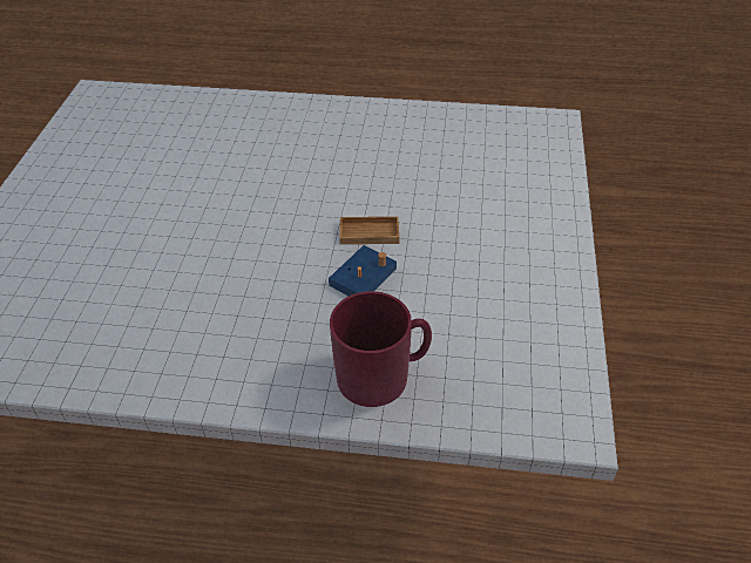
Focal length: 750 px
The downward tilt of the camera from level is 46°.
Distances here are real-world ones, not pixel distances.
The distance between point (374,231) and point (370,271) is 96 mm.
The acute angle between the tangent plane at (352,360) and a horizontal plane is 89°.
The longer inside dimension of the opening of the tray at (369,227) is 80 mm.
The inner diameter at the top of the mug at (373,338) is 85 mm.
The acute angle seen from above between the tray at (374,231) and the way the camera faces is 90°.
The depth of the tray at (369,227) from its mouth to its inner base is 10 mm.
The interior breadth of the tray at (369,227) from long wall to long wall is 40 mm.
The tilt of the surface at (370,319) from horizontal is 89°.
